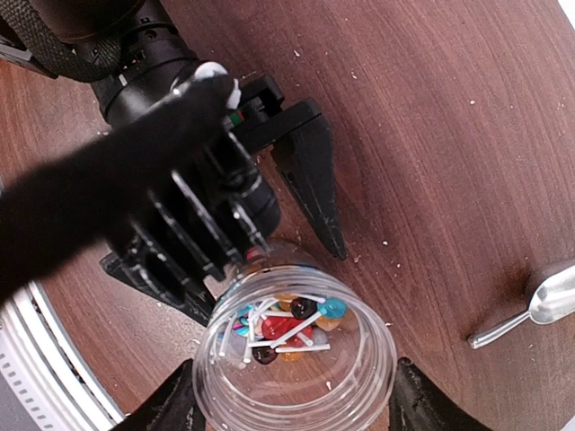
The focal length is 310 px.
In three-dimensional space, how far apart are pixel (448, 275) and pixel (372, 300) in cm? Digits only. 7.1
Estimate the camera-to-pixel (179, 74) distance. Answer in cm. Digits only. 12.5
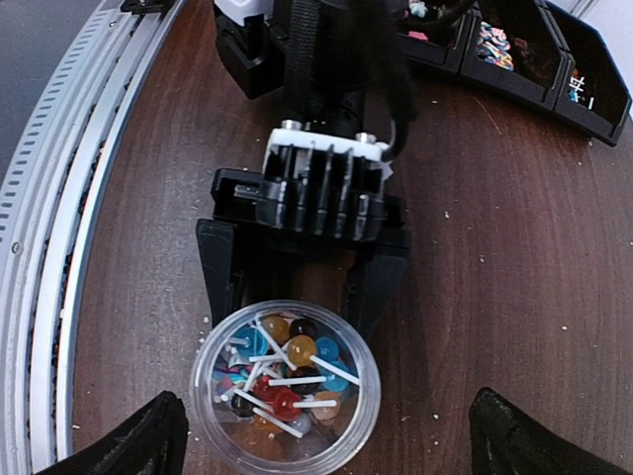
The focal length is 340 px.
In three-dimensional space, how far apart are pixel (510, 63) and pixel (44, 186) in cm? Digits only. 51.5
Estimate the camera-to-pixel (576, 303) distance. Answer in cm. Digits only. 25.5
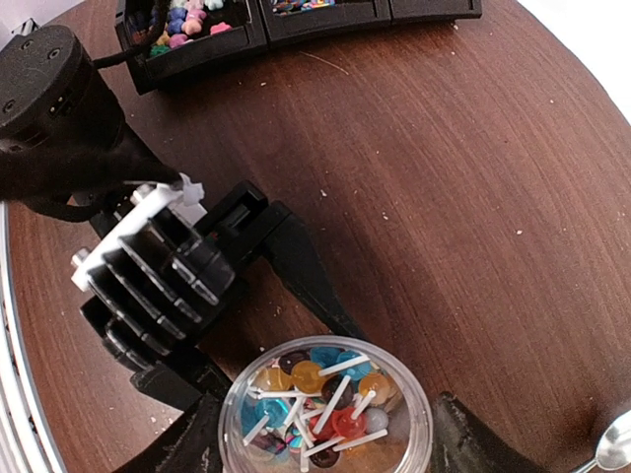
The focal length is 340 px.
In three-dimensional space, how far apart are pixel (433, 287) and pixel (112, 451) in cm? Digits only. 26.4
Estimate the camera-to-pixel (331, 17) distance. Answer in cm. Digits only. 25.8
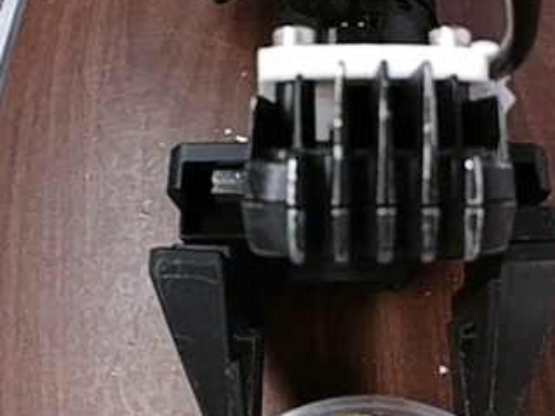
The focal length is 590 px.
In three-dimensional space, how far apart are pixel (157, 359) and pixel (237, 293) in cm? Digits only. 8.5
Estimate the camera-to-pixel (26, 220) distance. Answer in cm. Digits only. 24.8
